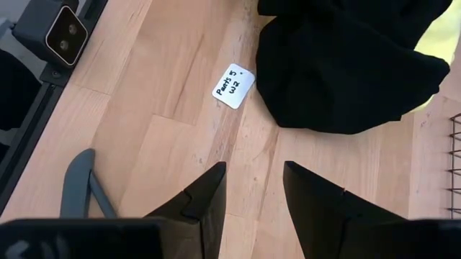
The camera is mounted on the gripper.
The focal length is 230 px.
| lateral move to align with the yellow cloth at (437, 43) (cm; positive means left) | -22.8 |
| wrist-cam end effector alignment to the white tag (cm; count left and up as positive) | [+0.8, +1.0] |
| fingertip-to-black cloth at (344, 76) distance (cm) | 16.5 |
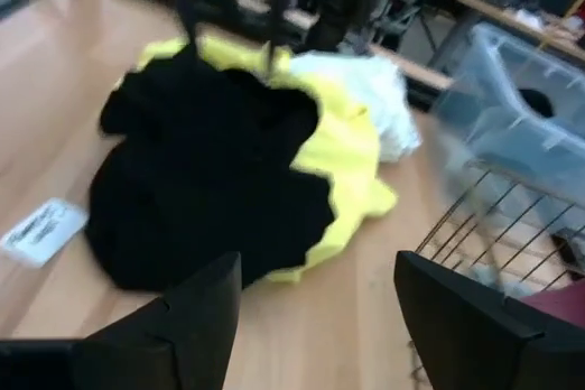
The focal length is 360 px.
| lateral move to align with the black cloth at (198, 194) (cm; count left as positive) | +6.5 |
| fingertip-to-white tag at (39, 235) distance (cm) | 23.5 |
